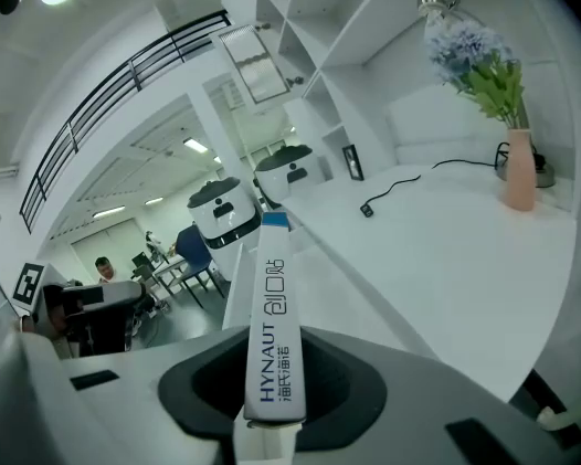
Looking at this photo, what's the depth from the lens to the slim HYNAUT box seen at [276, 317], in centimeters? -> The slim HYNAUT box seen at [276, 317] sits about 8.7 centimeters away.
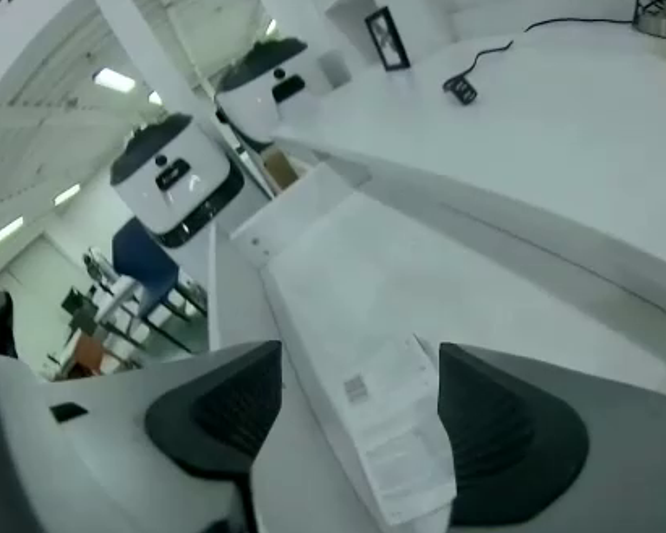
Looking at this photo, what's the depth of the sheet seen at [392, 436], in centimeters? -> The sheet seen at [392, 436] sits about 18.6 centimeters away.
